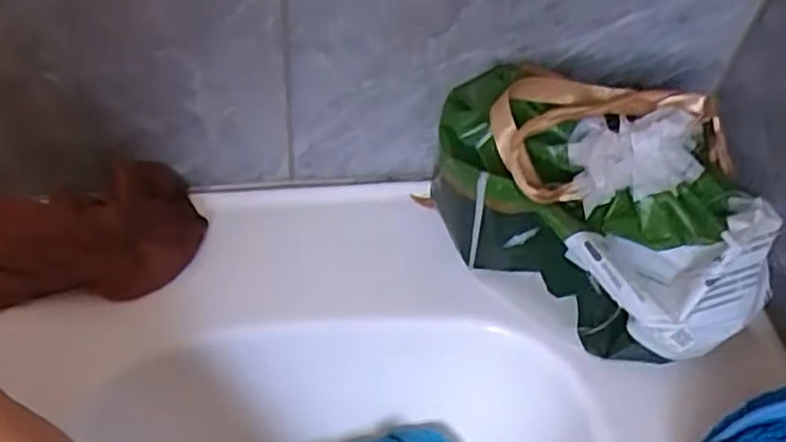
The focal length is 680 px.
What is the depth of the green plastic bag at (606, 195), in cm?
39.6
